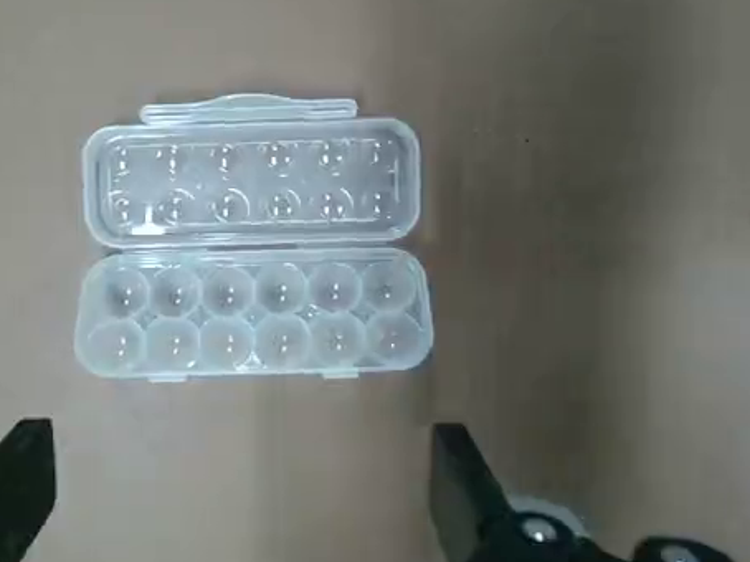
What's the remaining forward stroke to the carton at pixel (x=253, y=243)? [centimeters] 43.5
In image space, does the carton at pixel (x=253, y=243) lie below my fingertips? no
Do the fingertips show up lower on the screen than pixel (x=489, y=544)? no
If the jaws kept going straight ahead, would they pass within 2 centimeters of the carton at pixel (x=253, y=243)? no
